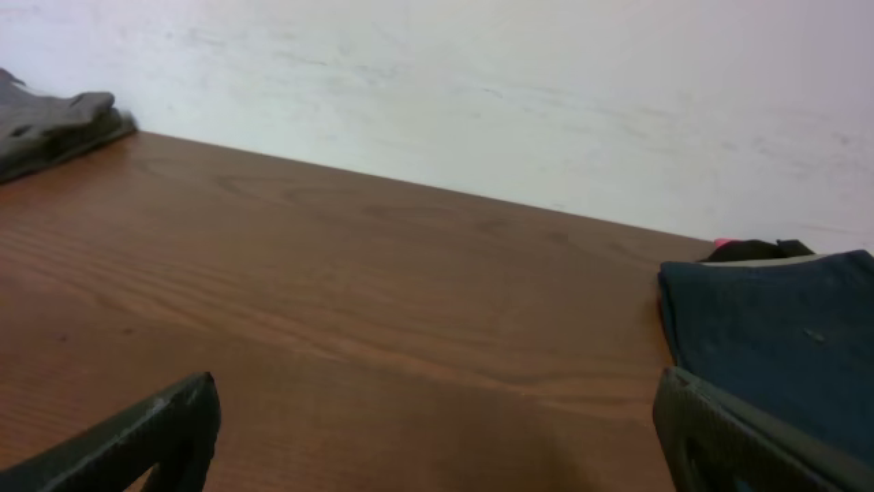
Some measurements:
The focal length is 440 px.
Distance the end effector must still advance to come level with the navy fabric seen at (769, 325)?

269 mm more.

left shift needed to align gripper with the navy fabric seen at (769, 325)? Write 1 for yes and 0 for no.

0

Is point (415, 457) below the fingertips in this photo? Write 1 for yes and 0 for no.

1.

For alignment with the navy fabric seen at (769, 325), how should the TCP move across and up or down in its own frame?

Move 310 mm to the right and 166 mm down.

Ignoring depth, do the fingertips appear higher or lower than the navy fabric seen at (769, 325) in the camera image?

The fingertips are lower in the camera image.

